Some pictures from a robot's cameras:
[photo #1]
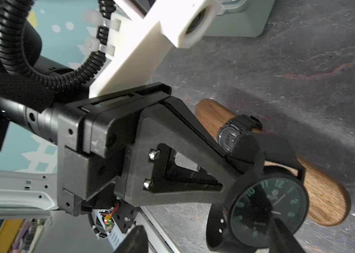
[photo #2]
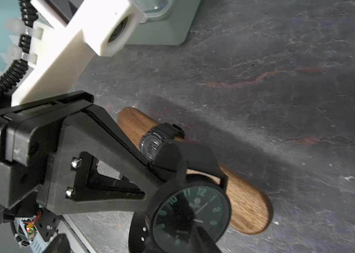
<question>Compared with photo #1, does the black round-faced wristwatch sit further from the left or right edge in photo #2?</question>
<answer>right</answer>
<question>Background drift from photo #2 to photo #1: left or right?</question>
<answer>right</answer>
